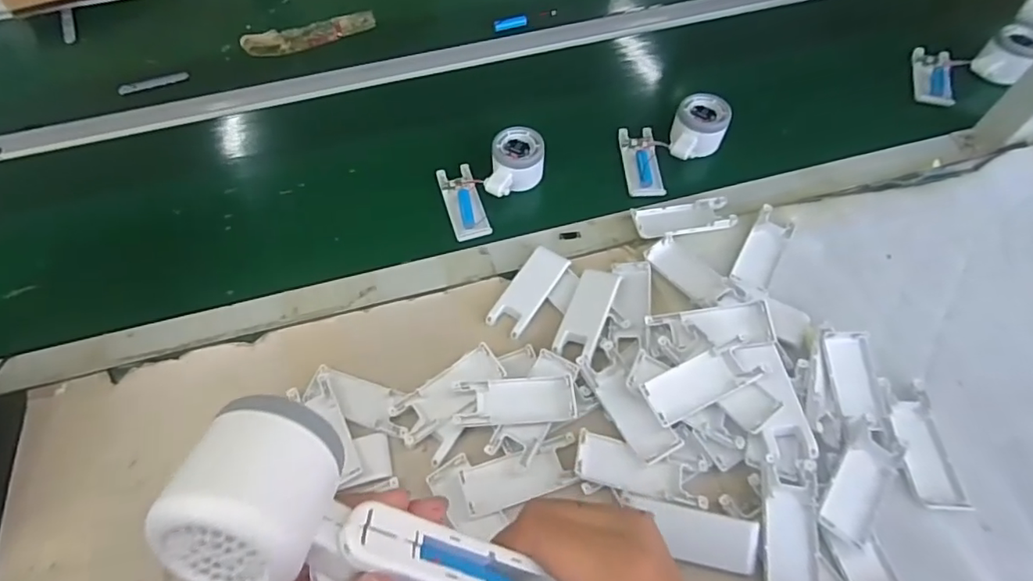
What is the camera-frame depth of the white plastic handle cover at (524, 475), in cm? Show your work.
Edge pixels: (461, 478), (573, 442)
Real span across the view ≈ 9.8 cm
Apparent span = √((573 - 461)² + (478 - 442)²) = 118 px
Focal length ≈ 540 px
Depth = focal length · real span / apparent span = 540 · 9.8 / 118 = 44.8 cm
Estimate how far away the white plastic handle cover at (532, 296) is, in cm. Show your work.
Edge pixels: (566, 258), (511, 338)
Real span across the view ≈ 9.8 cm
Apparent span = √((566 - 511)² + (338 - 258)²) = 97 px
Depth = focal length · real span / apparent span = 540 · 9.8 / 97 = 54.6 cm
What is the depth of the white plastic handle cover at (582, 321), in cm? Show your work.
Edge pixels: (614, 273), (580, 357)
Real span across the view ≈ 8.8 cm
Apparent span = √((614 - 580)² + (357 - 273)²) = 91 px
Depth = focal length · real span / apparent span = 540 · 8.8 / 91 = 52.2 cm
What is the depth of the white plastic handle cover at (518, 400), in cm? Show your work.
Edge pixels: (458, 415), (577, 408)
Real span across the view ≈ 10.4 cm
Apparent span = √((577 - 458)² + (415 - 408)²) = 119 px
Depth = focal length · real span / apparent span = 540 · 10.4 / 119 = 47.2 cm
